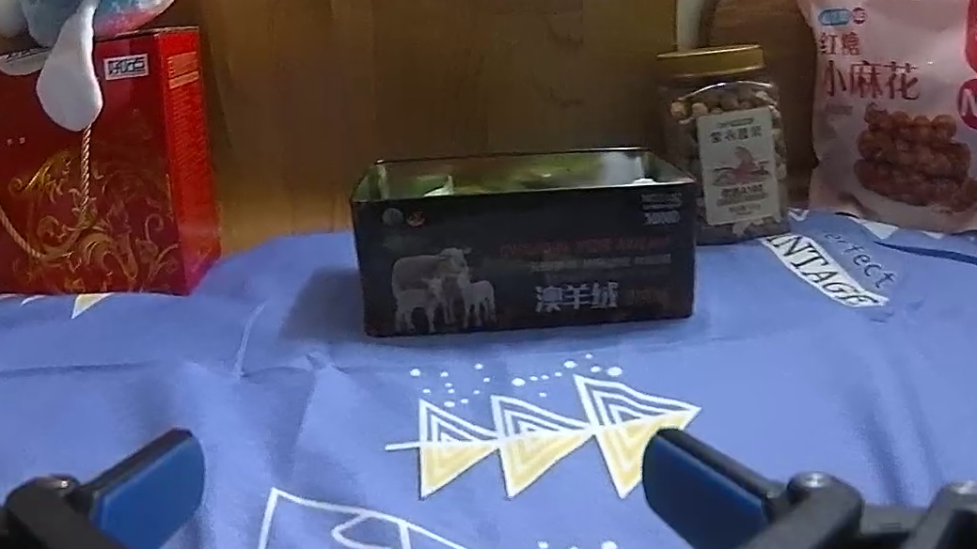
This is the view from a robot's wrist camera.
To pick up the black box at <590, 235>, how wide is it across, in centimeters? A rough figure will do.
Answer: 20
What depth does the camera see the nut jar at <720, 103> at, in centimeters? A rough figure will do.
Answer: 50
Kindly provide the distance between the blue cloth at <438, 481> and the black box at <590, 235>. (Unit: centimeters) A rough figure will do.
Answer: 17
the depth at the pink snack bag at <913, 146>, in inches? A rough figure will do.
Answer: 18
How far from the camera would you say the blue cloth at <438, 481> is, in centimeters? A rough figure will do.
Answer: 28
